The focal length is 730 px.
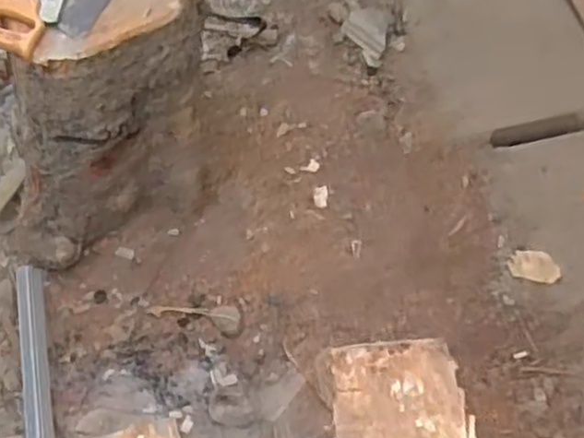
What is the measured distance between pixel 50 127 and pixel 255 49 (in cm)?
78.0

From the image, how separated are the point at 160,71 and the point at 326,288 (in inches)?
22.95

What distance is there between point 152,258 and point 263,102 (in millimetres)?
486

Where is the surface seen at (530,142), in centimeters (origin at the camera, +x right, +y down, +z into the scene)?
(51.0, -17.0, 177.7)

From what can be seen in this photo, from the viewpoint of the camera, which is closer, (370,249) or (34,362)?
(34,362)

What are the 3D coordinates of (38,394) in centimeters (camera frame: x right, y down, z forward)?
(-44.2, 30.8, 122.5)

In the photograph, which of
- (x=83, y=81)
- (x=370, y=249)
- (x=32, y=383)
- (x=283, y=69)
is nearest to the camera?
(x=83, y=81)

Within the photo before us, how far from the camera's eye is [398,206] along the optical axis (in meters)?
1.660

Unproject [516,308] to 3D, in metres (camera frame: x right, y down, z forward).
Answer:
(0.425, 0.176, 1.573)

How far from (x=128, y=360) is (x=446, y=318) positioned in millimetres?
630

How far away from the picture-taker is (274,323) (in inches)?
58.04

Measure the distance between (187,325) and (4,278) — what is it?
0.419 m

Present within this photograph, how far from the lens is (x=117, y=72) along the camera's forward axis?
1.154 meters

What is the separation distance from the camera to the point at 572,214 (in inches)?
66.72

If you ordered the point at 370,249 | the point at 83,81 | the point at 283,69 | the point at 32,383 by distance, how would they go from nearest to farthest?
1. the point at 83,81
2. the point at 32,383
3. the point at 370,249
4. the point at 283,69

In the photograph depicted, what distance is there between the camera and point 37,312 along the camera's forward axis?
4.256 feet

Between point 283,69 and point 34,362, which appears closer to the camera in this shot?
point 34,362

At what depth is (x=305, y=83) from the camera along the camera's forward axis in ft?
6.005

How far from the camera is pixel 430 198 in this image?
1687 millimetres

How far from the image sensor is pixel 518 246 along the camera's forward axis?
5.416ft

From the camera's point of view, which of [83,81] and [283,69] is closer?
[83,81]

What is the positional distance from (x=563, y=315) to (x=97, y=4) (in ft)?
3.556

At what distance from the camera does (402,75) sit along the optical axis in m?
1.887
